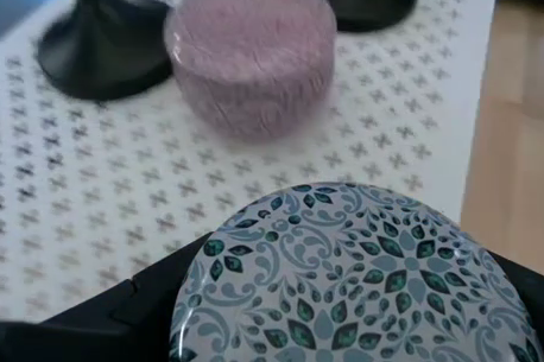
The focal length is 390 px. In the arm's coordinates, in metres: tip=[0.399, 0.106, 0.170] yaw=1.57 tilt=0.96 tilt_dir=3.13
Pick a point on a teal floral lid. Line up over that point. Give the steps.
Teal floral lid: at (343, 292)
Going straight down, the gripper lands at: (328, 250)
Gap right in the picture ≈ -0.002 m
Gap up in the picture ≈ -0.025 m
Picture right, in the arm's axes = (cos(yaw), sin(yaw)) = (cos(1.57), sin(1.57)) = (0.001, 1.000)
Picture up, in the arm's axes = (-sin(yaw), cos(yaw)) = (-1.000, 0.001)
Move = gap right * picture right + gap up * picture up = -0.002 * (0.001, 1.000) + (-0.025) * (-1.000, 0.001) = (0.025, -0.002) m
Goal = tip + move = (0.399, 0.106) + (0.025, -0.002) = (0.424, 0.104) m
Distance to move = sqrt(0.025^2 + (-0.002)^2) = 0.025 m
Lined up before moving (within 0.02 m)? 0.025 >= 0.02, so no
